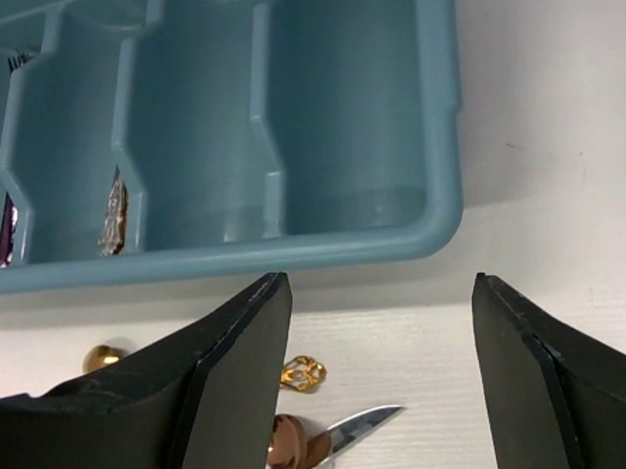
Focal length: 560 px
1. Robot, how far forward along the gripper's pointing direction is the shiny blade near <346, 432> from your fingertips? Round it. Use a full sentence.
Ignoring sideways offset, the shiny blade near <346, 432> is ahead of the fingertips along the gripper's axis by 2 inches.
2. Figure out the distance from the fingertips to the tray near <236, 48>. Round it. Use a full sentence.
The gap from the gripper tips to the tray is around 15 inches.
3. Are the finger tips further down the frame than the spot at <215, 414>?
No.
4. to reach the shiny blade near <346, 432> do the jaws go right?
No.
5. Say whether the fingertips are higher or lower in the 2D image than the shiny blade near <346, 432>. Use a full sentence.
In the 2D image, the fingertips appear higher than the shiny blade near <346, 432>.
